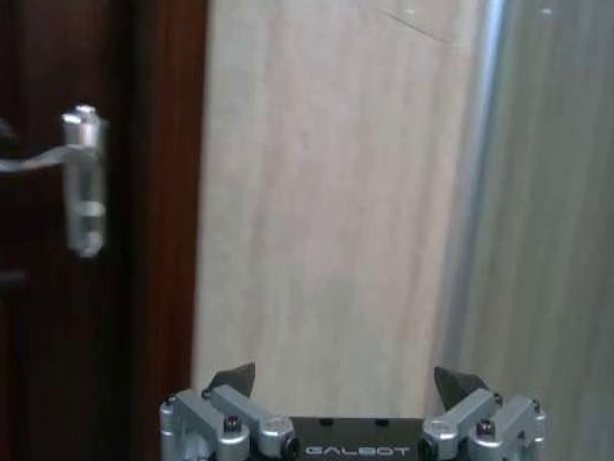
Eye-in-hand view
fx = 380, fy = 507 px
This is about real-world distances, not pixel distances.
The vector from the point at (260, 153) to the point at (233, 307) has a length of 0.160 m.
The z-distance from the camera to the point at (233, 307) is 0.522 m.
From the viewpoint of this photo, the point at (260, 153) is 0.508 m away.
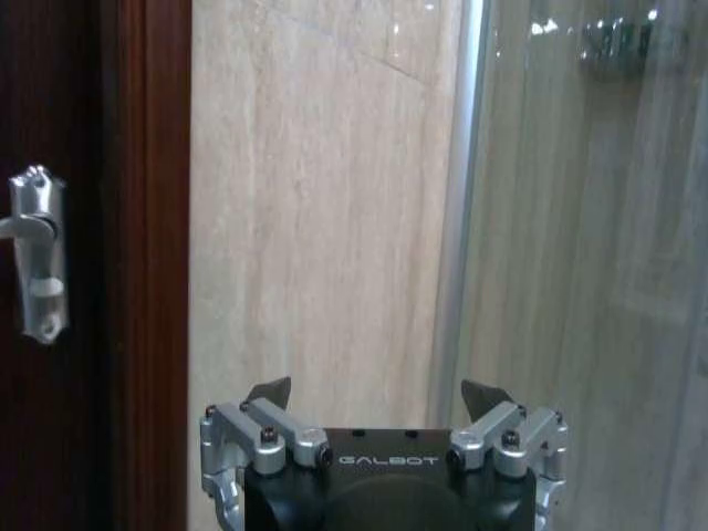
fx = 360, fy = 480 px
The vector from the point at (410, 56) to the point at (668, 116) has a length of 0.377 m.
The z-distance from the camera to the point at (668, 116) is 0.521 m.
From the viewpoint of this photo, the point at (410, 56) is 0.555 m away.
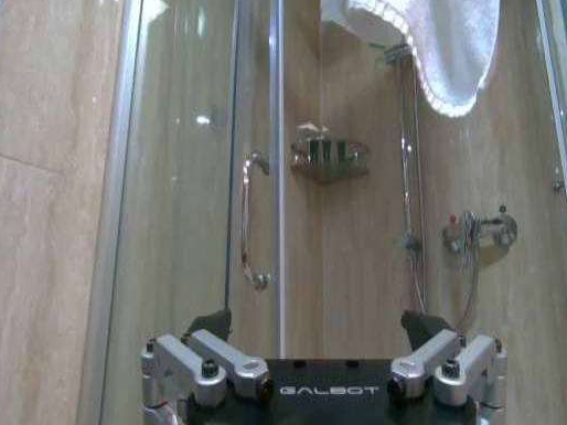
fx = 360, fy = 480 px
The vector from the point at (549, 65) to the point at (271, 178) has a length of 0.547 m.
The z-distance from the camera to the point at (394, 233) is 1.183 m.
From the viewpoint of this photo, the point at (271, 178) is 0.569 m away.
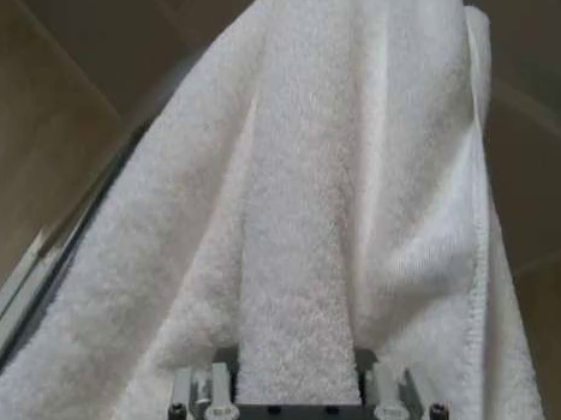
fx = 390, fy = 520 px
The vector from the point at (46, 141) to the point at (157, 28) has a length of 0.309 m.
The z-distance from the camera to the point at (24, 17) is 0.911 m.
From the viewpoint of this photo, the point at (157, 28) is 0.870 m away.
